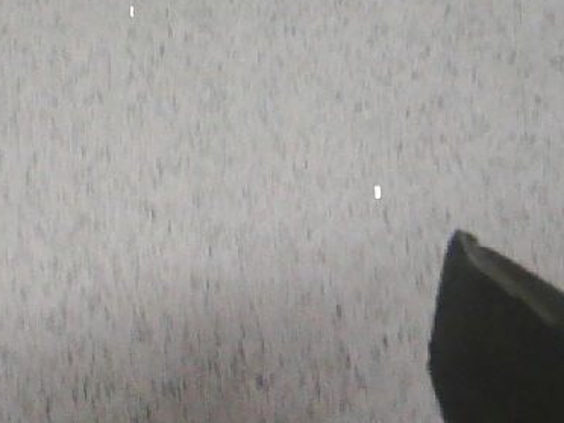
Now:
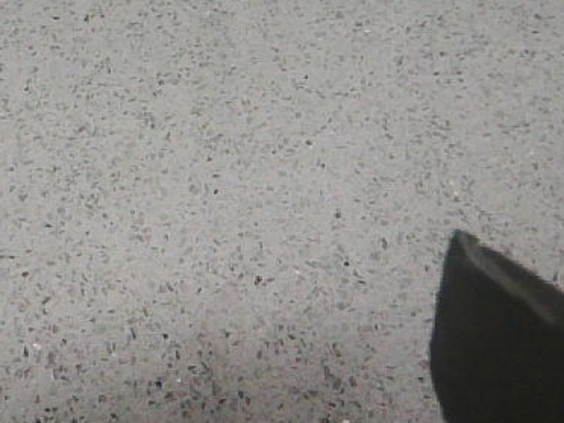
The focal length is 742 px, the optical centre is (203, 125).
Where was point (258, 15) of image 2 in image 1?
[258, 99]
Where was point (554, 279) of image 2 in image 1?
hidden
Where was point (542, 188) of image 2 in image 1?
hidden
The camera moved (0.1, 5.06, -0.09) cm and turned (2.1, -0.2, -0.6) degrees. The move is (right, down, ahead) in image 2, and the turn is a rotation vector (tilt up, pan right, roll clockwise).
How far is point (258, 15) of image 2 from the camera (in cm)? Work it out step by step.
Match in image 1: (258, 99)
Lens distortion: small
Without the rotation = (258, 99) rotated by (-2.1, 0.2, 0.6) degrees = (261, 127)
Disparity in y = 127 - 15 = 112 px
Pixels from centre = 127 - 125 = 2 px
Depth = (focal length * move down - pixels from centre * move ahead) / disparity = (742 * 5.06 - 2 * (-0.09)) / 112 = (3754.52 - (-0.18)) / 112 = 3754.7 / 112 = 33.5 cm
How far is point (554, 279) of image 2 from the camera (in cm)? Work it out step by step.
Match in image 1: hidden, so can't triangulate
Depth by eye ≈ 27.2 cm
